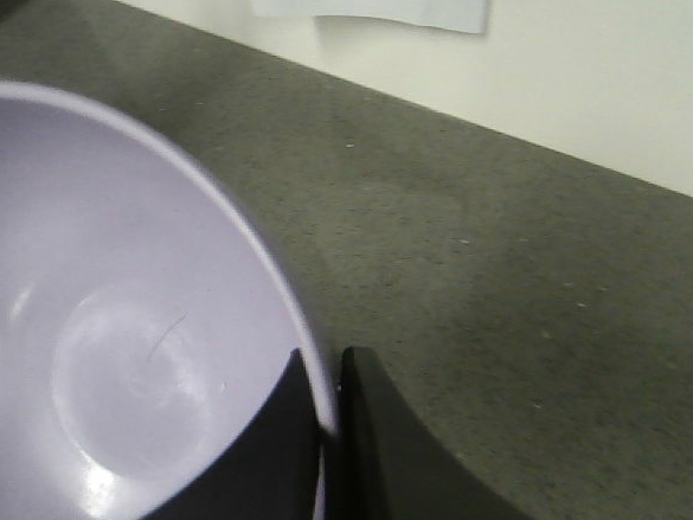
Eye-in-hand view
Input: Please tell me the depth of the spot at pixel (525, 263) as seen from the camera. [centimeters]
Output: 52.3 centimeters.
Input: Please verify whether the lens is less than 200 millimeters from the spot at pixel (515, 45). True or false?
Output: False.
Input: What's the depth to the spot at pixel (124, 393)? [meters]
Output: 0.162 meters.
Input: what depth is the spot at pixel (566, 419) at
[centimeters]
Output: 44.7 centimeters.
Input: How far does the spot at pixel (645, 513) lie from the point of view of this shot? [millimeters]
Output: 408 millimeters.
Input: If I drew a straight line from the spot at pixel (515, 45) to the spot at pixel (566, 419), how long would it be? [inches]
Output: 12.5 inches.
